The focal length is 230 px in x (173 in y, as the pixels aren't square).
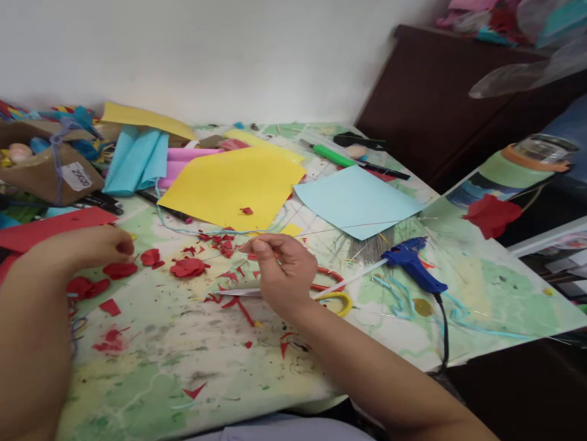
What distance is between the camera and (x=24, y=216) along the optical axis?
345 mm

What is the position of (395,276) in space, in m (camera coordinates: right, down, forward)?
(0.166, 0.126, 0.402)

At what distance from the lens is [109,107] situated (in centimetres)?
55.8

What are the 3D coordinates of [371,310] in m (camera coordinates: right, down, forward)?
(0.115, 0.178, 0.348)

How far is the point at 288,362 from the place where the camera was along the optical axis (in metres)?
0.269

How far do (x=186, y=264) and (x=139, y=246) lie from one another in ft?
0.319

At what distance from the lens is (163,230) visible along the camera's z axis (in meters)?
0.389

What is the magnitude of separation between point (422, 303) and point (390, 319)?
0.067 m

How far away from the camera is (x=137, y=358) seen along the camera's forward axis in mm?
237

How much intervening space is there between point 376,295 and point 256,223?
0.258m

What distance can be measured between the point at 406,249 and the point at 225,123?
67.8 centimetres

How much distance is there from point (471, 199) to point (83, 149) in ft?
2.386

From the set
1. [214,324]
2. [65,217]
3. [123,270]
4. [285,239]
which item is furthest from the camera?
[65,217]

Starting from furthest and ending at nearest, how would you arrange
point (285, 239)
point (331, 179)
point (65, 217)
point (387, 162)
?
point (387, 162) → point (331, 179) → point (65, 217) → point (285, 239)

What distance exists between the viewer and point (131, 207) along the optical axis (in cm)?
42.0

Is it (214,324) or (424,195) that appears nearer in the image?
(214,324)

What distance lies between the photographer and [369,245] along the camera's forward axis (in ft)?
1.456

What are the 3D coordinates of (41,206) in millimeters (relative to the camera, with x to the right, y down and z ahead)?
(-456, -35, 363)

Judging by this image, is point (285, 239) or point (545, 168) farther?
point (545, 168)

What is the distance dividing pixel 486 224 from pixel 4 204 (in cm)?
67.1

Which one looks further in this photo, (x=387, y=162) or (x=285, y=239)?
(x=387, y=162)

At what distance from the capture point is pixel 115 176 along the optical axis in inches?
17.52

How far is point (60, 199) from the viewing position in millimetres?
358
